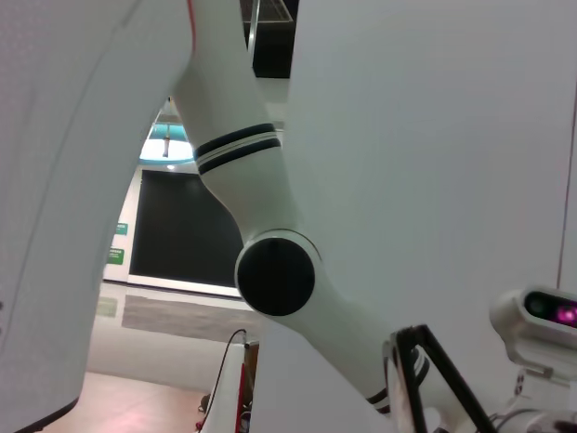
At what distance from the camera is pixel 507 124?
2.535ft

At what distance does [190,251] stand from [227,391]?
2.812 m

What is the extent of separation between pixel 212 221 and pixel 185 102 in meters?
4.144

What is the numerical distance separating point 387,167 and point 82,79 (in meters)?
0.593

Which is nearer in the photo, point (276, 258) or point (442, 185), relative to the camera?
point (276, 258)

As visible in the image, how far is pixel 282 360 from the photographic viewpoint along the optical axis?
811 mm

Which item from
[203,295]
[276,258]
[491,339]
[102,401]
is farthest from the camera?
[203,295]

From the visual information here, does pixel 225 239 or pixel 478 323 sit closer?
pixel 478 323

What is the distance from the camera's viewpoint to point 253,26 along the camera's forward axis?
422.9 cm

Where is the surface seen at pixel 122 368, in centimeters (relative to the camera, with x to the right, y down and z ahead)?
(-93.0, 85.1, 318.2)

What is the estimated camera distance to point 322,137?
2.758 ft

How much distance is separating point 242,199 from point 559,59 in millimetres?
550

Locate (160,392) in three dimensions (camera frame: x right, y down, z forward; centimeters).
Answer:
(-65.3, 89.9, 289.6)

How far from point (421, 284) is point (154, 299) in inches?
147.89

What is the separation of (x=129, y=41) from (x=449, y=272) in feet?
1.928

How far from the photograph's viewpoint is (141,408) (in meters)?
2.676

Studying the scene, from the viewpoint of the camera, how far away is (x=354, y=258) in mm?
801

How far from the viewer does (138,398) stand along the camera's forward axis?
2.797 m

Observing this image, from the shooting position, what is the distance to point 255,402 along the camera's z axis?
31.77 inches

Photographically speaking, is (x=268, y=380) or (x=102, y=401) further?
(x=102, y=401)

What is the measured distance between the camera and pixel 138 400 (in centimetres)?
275.8

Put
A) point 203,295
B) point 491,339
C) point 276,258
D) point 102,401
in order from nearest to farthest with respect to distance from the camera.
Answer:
1. point 276,258
2. point 491,339
3. point 102,401
4. point 203,295

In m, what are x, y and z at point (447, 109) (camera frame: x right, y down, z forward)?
(0.225, -0.152, 0.799)
